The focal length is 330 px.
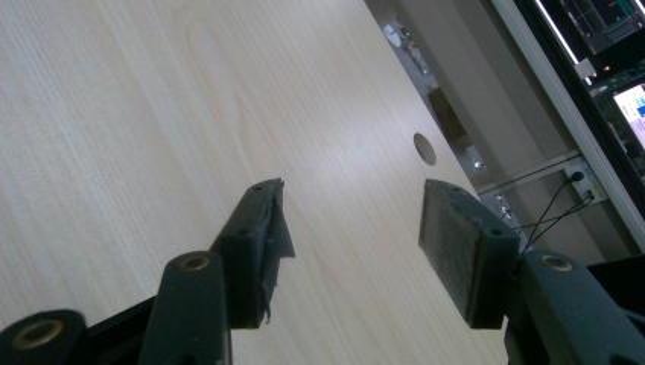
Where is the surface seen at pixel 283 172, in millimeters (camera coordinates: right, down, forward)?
(-30, -8, 261)

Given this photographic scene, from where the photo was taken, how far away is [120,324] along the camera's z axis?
61 millimetres

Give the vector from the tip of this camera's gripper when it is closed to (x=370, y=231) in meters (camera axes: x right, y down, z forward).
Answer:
(0.035, 0.039, 0.191)

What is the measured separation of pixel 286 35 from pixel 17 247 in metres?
0.286

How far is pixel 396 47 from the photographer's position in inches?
101.50

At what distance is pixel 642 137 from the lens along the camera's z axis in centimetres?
132.5

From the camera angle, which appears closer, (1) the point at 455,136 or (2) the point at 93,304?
(2) the point at 93,304

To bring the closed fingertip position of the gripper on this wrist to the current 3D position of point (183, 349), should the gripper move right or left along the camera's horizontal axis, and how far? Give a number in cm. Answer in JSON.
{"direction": "left", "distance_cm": 2.9}

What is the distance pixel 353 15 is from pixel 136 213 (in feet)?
1.372

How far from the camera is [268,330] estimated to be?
0.200 meters

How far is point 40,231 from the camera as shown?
0.482ft

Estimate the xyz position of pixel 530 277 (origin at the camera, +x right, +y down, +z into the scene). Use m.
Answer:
(0.040, 0.018, 0.063)

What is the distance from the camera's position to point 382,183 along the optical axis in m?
0.350

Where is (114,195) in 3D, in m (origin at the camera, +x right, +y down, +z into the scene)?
(-0.109, 0.007, 0.173)

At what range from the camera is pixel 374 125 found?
15.31 inches

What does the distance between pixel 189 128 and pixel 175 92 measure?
28mm

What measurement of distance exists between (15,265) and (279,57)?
0.253 metres

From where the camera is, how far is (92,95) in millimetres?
186

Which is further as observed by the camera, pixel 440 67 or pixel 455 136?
pixel 455 136

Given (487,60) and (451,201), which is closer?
(451,201)

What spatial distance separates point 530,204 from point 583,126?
43.3 cm

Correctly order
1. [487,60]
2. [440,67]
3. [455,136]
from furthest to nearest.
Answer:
[455,136] → [440,67] → [487,60]

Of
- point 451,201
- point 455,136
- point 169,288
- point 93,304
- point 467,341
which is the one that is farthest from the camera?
point 455,136

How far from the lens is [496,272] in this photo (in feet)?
0.232

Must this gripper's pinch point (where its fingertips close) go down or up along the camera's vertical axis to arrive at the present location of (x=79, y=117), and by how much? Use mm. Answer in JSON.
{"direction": "up", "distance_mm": 41}

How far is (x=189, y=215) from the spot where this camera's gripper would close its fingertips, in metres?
0.122

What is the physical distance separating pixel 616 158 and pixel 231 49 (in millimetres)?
1618
